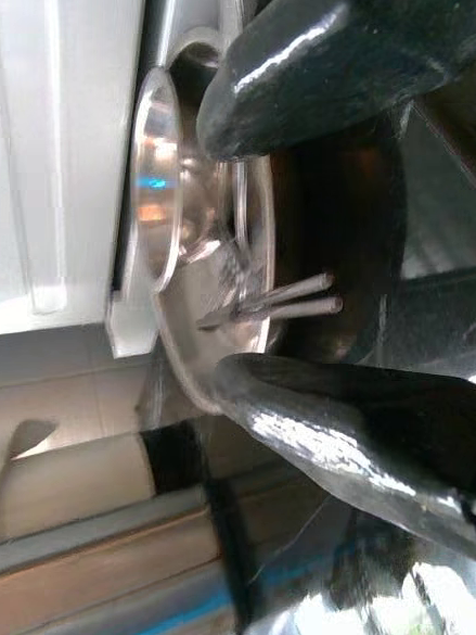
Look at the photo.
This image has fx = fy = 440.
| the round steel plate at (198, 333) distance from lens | 28.5 centimeters. |
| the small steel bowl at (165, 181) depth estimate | 27.7 centimeters. |
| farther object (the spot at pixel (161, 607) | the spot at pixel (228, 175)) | The spot at pixel (161, 607). |
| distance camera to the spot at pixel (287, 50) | 6.0 centimeters. |
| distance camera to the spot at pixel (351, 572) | 18.8 centimeters. |
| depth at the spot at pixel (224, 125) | 8.0 centimeters. |
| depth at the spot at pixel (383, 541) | 16.8 centimeters. |
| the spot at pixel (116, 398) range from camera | 61.5 centimeters. |
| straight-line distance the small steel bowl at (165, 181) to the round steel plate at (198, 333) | 10.3 centimeters. |
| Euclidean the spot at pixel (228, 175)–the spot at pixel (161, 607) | 29.2 centimeters. |
